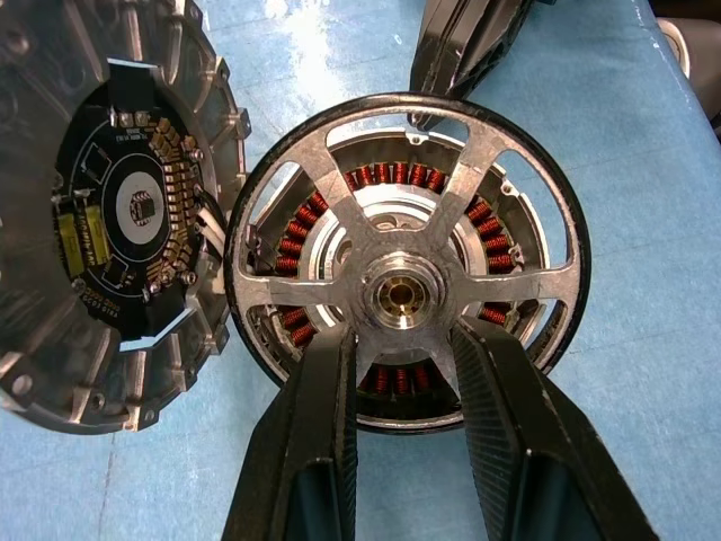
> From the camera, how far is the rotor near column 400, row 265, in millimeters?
96
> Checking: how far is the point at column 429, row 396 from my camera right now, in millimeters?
116
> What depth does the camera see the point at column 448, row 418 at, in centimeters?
11.1
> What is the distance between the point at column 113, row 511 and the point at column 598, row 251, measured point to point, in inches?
8.0
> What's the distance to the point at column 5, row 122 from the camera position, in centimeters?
6.6
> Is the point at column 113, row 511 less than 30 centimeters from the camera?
Yes.
